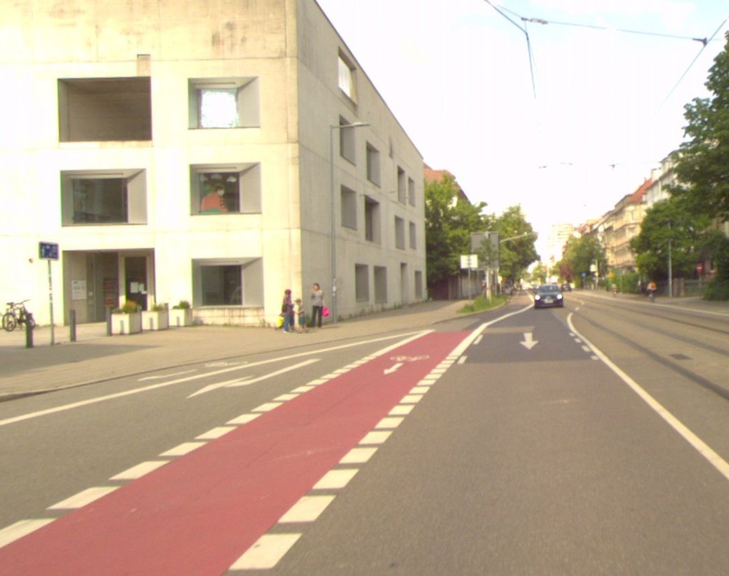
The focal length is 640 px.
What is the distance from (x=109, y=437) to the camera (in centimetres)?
869

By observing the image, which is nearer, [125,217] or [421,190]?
[125,217]

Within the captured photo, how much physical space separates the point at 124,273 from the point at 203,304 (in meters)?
4.22

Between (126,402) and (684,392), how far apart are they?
868 cm

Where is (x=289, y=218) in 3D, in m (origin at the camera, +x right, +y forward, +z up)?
(-2.44, 25.79, 2.67)

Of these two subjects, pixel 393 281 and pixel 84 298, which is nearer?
pixel 84 298

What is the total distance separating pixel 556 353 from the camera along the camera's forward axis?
45.8ft

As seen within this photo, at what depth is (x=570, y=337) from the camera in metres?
17.6

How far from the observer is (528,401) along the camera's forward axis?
8625 millimetres

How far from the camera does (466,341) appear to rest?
18502 millimetres

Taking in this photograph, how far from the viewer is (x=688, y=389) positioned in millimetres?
8483

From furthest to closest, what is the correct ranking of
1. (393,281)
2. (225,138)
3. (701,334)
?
(393,281), (225,138), (701,334)

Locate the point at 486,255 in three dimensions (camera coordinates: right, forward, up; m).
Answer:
(9.09, 45.30, 2.31)

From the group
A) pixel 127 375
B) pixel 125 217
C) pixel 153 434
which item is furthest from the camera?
pixel 125 217

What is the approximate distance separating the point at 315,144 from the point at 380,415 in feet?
66.9

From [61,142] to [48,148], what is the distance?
464 mm

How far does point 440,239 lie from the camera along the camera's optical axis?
191 ft

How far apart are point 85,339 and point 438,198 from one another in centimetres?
3862

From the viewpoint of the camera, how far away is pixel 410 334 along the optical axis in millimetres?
23705

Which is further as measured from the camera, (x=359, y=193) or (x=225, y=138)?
(x=359, y=193)

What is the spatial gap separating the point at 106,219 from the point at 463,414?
2599 centimetres

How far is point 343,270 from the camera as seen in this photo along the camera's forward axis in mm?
30575

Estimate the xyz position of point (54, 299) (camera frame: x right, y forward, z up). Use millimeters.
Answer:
(-11055, 28190, -425)
